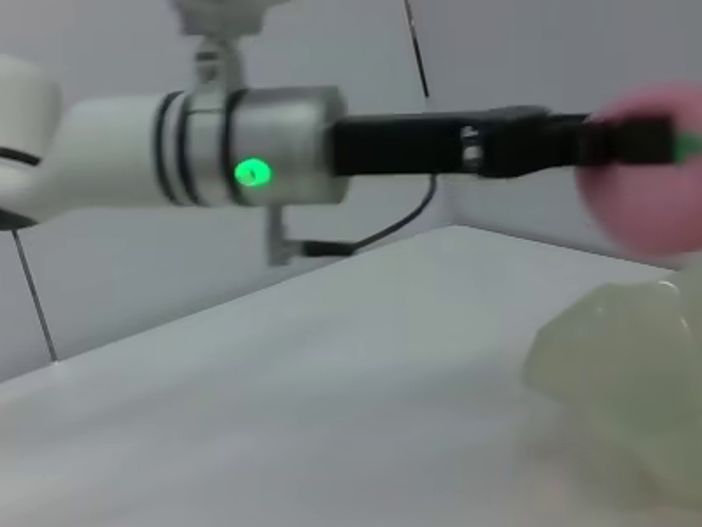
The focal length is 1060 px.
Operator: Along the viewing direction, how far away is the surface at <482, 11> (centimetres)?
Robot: 89.3 cm
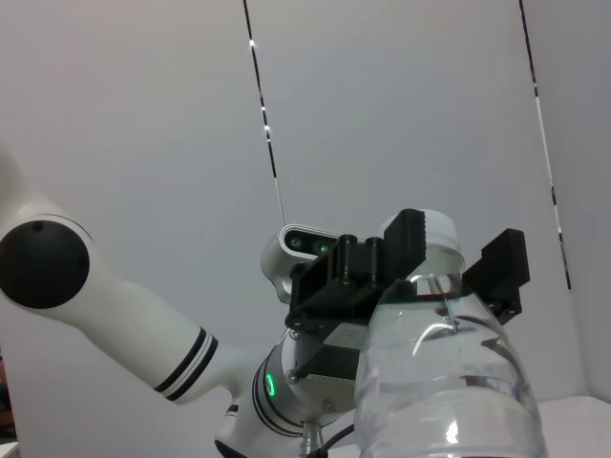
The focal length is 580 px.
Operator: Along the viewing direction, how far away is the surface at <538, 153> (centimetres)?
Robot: 86.6 cm
